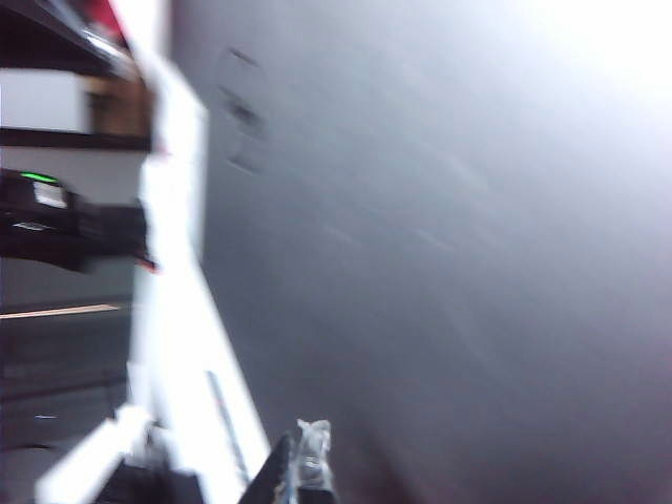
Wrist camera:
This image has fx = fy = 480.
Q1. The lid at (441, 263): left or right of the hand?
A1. right

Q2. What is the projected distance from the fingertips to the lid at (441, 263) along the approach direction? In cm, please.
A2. 4.5 centimetres

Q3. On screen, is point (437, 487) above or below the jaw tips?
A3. below

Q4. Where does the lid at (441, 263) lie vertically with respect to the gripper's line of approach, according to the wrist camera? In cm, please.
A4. up 1.2 centimetres

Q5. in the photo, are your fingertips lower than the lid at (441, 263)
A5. yes

